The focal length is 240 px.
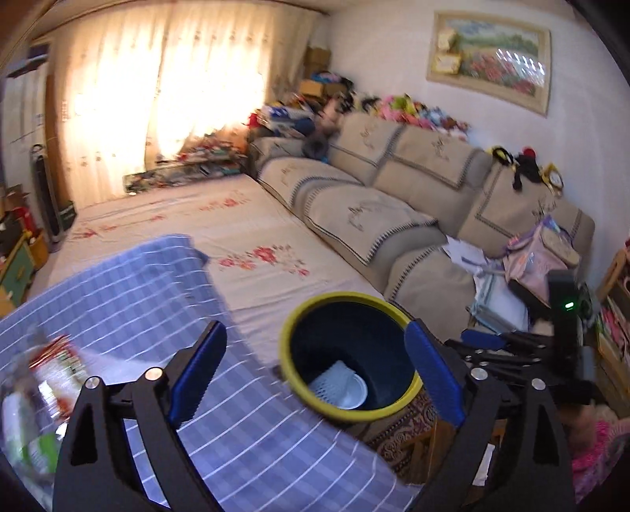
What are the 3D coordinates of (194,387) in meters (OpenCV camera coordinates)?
(-0.044, 0.047, 0.073)

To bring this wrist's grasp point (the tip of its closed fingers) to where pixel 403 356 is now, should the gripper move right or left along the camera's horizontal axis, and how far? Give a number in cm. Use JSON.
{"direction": "right", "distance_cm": 15.7}

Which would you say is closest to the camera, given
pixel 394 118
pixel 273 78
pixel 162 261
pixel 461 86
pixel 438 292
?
pixel 162 261

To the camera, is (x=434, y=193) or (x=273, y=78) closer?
(x=434, y=193)

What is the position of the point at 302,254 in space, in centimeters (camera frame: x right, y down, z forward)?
(-5.5, -3.0, 132.2)

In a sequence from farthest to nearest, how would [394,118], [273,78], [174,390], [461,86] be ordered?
[273,78], [394,118], [461,86], [174,390]

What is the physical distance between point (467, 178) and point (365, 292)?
0.918 m

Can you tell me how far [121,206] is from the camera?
155.4 centimetres

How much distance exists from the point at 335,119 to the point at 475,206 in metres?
1.531

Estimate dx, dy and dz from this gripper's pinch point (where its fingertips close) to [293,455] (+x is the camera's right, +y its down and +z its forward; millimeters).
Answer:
(-18, 150, 43)

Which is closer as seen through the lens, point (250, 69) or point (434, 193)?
point (434, 193)

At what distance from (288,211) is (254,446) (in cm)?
163.8

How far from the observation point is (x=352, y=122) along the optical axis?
6.070 feet

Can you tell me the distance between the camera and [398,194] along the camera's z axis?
1508 millimetres

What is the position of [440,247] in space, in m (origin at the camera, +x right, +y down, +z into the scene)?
(0.582, -0.056, 0.998)

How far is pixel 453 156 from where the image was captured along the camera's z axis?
3.968 ft

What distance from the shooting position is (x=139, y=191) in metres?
1.820

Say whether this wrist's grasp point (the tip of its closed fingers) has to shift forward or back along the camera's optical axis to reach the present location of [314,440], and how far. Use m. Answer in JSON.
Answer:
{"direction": "forward", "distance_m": 0.059}

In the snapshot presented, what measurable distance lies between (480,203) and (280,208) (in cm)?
135.2

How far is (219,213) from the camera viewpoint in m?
1.596

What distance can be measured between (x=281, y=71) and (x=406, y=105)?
59.94 inches

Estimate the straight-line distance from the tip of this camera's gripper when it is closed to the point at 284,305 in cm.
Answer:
89.2

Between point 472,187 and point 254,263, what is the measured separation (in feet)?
4.311

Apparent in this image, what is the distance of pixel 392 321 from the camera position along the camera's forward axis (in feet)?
1.343

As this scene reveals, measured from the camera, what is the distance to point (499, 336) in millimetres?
207

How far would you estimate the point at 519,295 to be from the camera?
66.5cm

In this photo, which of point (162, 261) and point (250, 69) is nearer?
point (162, 261)
